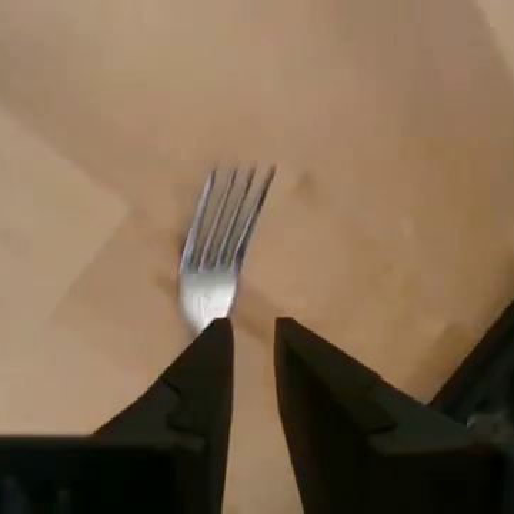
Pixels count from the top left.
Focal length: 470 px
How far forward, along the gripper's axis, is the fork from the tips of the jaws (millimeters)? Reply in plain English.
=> It's 76 mm.
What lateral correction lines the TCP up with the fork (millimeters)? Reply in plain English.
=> 9 mm left, more or less.
